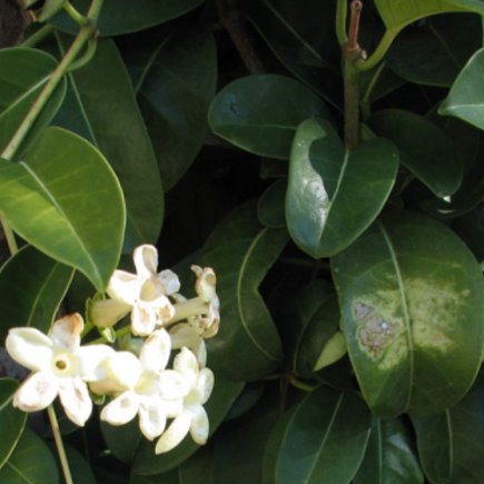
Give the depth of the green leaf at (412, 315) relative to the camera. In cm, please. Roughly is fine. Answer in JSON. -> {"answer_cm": 63}
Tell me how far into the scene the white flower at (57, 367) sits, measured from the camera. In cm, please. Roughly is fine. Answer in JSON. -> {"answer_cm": 57}
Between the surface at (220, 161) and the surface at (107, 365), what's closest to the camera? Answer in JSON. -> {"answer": "surface at (107, 365)"}
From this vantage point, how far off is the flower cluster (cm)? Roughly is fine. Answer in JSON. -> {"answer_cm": 58}
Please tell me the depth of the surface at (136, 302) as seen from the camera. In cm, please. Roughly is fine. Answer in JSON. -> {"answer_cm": 58}
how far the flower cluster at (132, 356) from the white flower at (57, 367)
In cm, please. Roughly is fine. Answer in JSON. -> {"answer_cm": 3}
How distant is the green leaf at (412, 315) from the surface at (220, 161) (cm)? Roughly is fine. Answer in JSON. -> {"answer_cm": 18}
